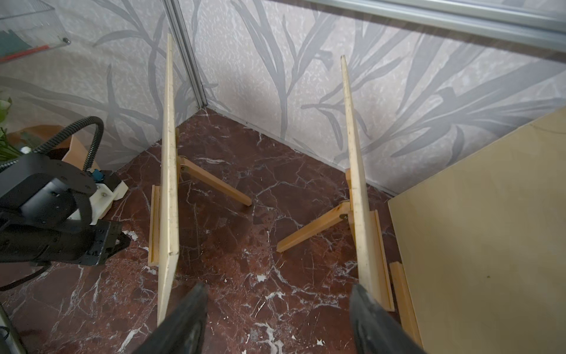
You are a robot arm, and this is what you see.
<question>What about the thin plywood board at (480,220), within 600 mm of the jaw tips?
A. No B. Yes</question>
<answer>B</answer>
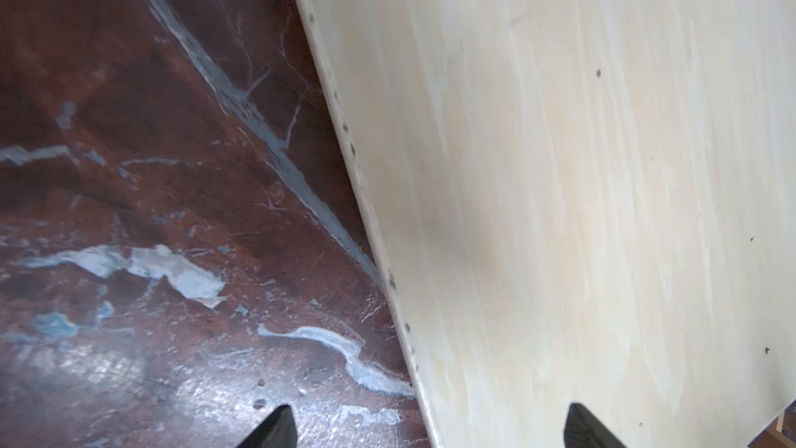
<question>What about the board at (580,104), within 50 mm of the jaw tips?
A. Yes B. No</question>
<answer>B</answer>
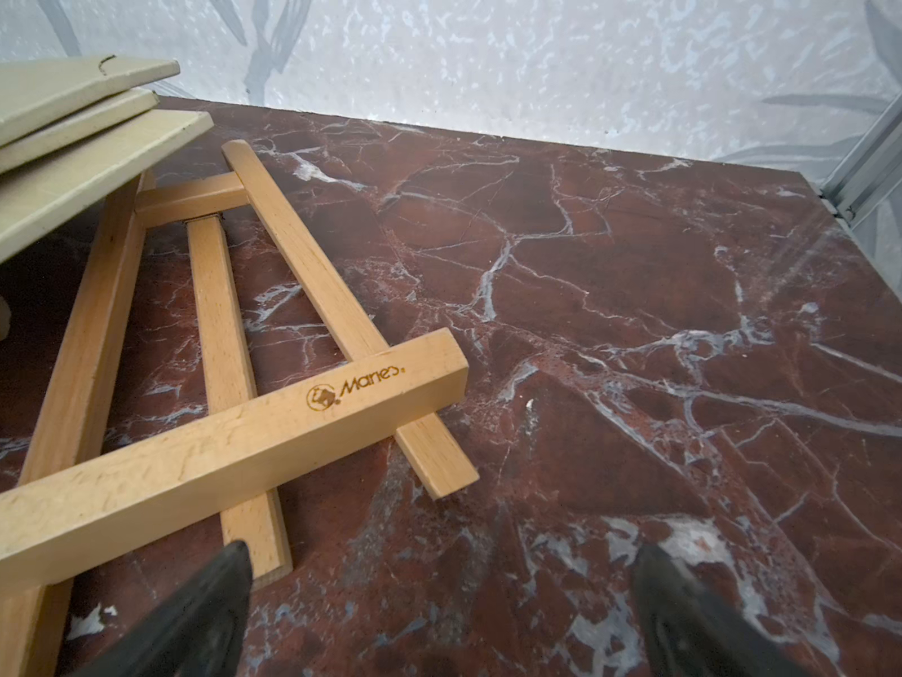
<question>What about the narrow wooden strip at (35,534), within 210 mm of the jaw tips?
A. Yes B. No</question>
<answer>A</answer>
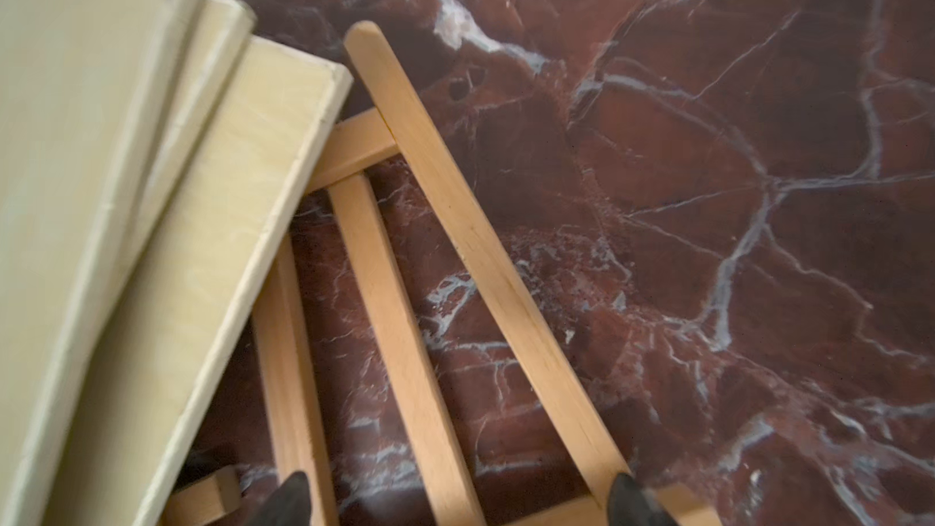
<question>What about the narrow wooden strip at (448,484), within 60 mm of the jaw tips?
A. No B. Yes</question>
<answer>A</answer>
